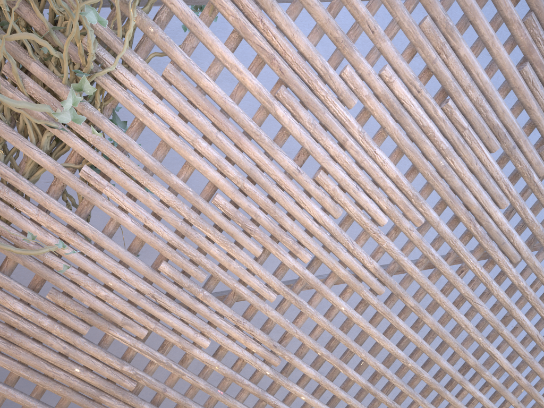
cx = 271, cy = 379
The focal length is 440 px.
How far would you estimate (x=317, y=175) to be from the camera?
4.09 ft

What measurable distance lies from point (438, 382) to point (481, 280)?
39 cm

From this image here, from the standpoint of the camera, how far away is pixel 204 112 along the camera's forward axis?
1.11 meters

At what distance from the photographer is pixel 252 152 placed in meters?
1.17

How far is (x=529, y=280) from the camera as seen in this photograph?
2.96 meters

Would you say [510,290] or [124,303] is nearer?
[124,303]

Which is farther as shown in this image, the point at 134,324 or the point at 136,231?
the point at 134,324

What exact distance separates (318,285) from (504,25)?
2158 mm

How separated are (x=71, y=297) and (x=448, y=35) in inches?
50.1

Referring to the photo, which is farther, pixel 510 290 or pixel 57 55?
pixel 510 290

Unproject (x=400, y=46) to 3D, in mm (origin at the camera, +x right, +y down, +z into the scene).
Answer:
(672, -1745, 2288)

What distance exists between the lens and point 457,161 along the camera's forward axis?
1338 mm

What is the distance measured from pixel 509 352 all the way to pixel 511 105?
1.56m

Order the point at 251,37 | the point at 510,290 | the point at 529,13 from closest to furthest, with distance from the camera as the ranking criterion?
the point at 251,37 → the point at 529,13 → the point at 510,290

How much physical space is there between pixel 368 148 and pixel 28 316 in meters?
1.06

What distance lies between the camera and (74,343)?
1.24 meters

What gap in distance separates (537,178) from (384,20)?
1441mm

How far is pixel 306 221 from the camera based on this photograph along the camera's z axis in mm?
1282

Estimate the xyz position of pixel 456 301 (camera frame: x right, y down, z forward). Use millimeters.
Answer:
(682, -290, 1619)

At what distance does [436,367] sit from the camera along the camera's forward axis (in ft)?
10.2

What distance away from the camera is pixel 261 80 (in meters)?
2.25

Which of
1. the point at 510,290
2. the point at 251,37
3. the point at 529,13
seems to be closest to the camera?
the point at 251,37

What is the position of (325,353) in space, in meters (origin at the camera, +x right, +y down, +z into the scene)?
(0.18, -0.09, 1.47)
